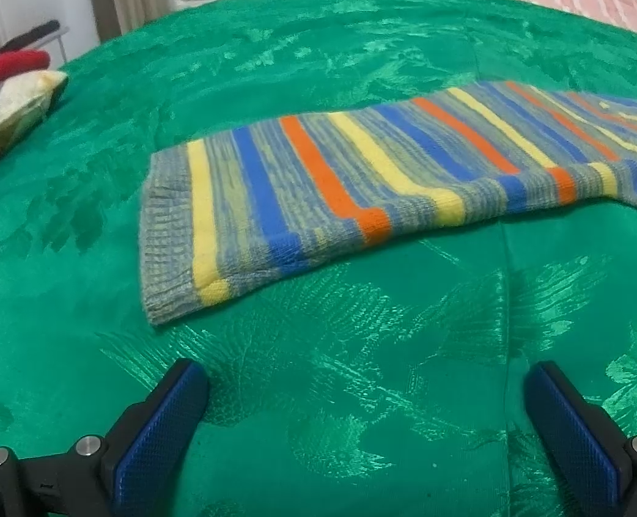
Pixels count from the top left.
what is distance of the surface at (x=427, y=112) to the camera
Options: 203 mm | 107 mm
203 mm
is the surface at (x=500, y=351) nearer to camera compared to the surface at (x=192, y=145)
Options: No | Yes
Yes
How far from the surface at (x=461, y=1) is the surface at (x=527, y=222)?
Options: 1293 mm | 686 mm
686 mm
What's the depth of the surface at (x=258, y=420) in this frame?
Options: 63 mm | 92 mm
92 mm
Let me check the distance from the surface at (x=427, y=112) to the surface at (x=192, y=145).
Options: 96 mm | 135 mm | 68 mm
135 mm
please estimate depth for the surface at (x=133, y=359)
Options: 107 mm | 60 mm
107 mm
how far the surface at (x=133, y=359) from the surface at (x=258, y=420)
Options: 47 mm | 397 mm | 95 mm | 195 mm
47 mm
I want to know how far the surface at (x=527, y=222) is from the camera.
Options: 133 mm | 285 mm
133 mm
